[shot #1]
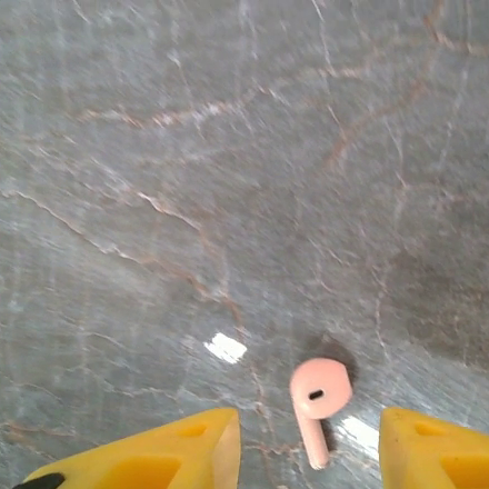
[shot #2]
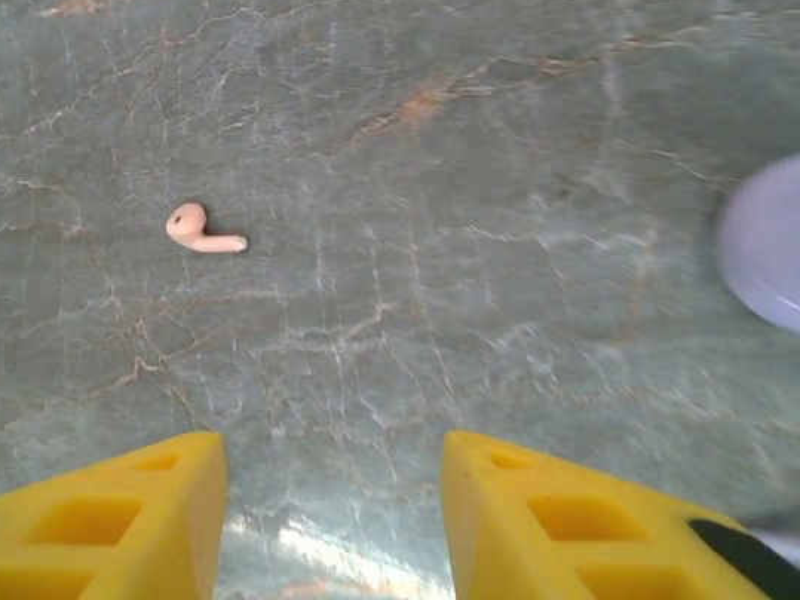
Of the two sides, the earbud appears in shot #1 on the right.
